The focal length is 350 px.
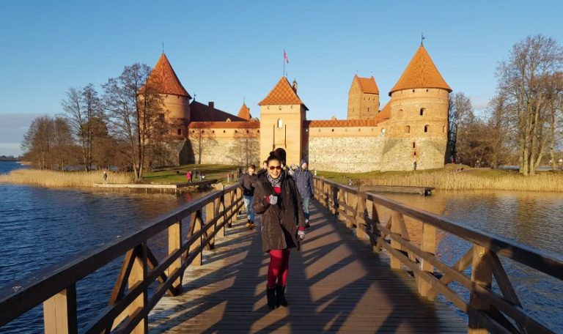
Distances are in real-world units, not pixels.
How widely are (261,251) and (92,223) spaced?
12193 mm

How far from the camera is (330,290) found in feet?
13.0

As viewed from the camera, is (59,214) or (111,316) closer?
(111,316)

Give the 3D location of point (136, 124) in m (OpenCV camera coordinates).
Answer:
(-12.49, -3.64, 30.44)

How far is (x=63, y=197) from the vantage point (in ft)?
72.0

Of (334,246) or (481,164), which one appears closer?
(334,246)

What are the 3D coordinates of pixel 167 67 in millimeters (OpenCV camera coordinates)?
(-13603, -11854, 42094)

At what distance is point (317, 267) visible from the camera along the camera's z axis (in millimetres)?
4879

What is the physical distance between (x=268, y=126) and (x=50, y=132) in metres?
29.5

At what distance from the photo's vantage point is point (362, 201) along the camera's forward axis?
6469 millimetres

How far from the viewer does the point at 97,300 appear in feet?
23.7

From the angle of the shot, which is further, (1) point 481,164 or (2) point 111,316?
(1) point 481,164

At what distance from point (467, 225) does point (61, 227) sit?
15497 millimetres

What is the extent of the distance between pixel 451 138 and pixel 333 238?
4429 centimetres

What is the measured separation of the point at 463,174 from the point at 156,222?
28.2 meters

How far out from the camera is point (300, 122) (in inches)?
1499

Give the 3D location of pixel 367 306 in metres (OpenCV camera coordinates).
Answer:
(0.86, 1.39, 3.51)

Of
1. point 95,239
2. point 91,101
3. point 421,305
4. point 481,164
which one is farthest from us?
point 481,164

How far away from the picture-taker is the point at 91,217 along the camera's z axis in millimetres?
16203

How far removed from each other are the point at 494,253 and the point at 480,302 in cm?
40

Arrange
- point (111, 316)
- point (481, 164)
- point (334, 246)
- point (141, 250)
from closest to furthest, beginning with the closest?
point (111, 316) < point (141, 250) < point (334, 246) < point (481, 164)

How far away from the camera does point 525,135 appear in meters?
28.0

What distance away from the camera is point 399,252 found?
172 inches
